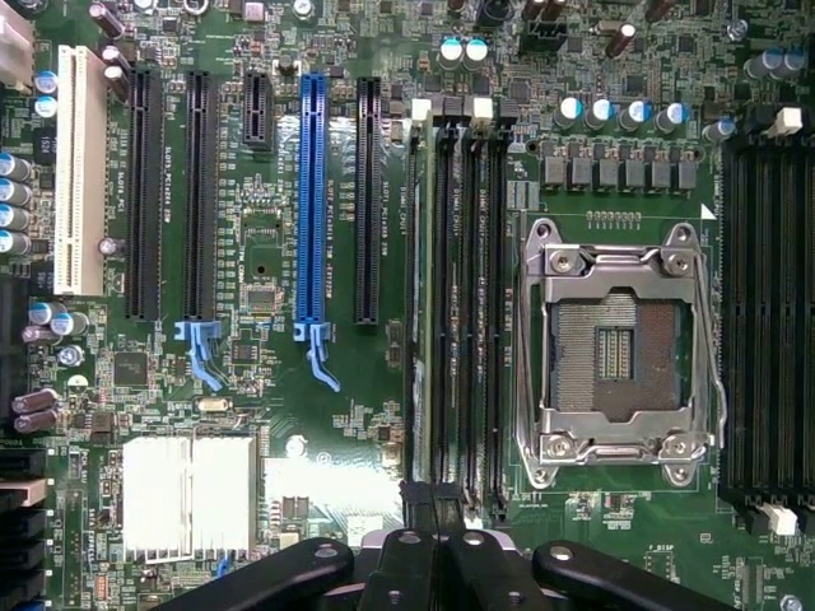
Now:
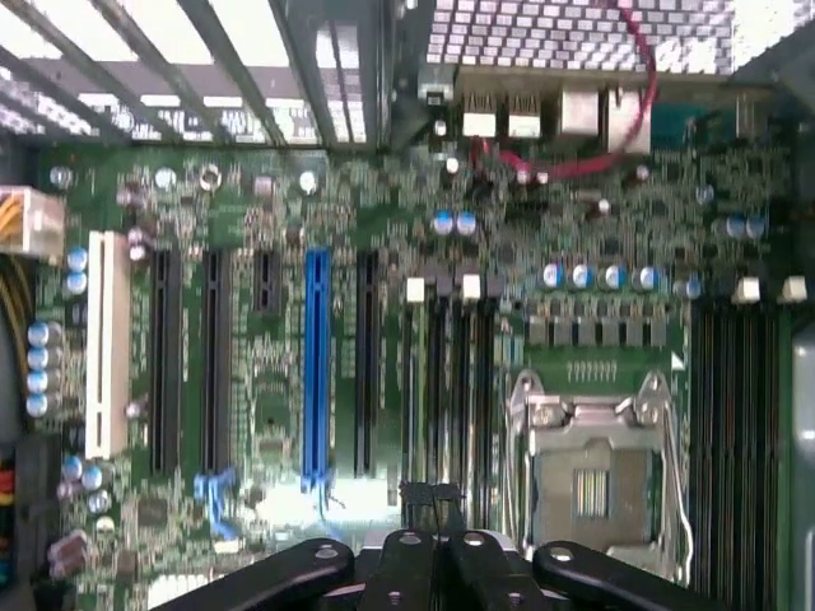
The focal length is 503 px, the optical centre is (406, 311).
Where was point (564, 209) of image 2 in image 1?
[583, 43]
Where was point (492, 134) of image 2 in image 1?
out of view
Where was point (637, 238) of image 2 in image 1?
[663, 77]
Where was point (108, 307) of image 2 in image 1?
[81, 129]
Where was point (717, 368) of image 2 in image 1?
[751, 217]
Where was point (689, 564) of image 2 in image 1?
[722, 430]
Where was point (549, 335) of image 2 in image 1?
[567, 175]
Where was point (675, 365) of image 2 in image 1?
[705, 217]
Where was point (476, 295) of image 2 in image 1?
[489, 118]
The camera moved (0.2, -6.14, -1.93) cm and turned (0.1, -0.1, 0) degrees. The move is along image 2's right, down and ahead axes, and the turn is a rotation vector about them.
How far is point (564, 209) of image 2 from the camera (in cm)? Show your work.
In image 1: (583, 43)
Lens distortion: small
With the camera's turn undone = (583, 43) rotated by (-0.1, 0.1, 0) degrees = (584, 44)
Disparity in y = 44 − 209 = -165 px
Pixels from centre = 44 − 311 = -267 px
Depth = (focal length × move down − pixels from centre × move ahead) ÷ disparity = (503 × (-6.14) − (-267) × (-1.93)) ÷ (-165) = (-3088.42 − 515.31) ÷ (-165) = -3603.73 ÷ (-165) = 21.8 cm
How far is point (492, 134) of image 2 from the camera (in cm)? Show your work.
In image 1: out of view, so can't triangulate
Depth ≈ 19.9 cm
